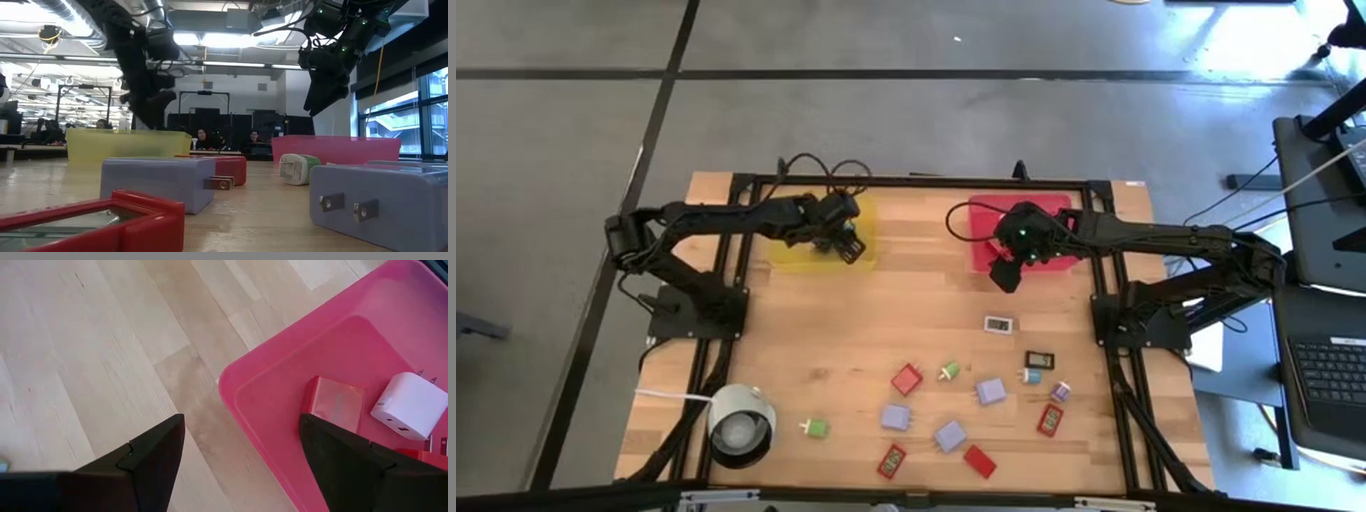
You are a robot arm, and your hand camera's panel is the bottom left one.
The white plug block at (410, 405): still ahead of the fingertips after they advance 50 millimetres in the direction they face? Reply YES or NO.
YES.

Side offset from my fingertips to the red block at (334, 403)?
85 millimetres to the right.

Find the left/right offset of the white plug block at (410, 405) relative to the tips of the gripper.
147 millimetres to the right.

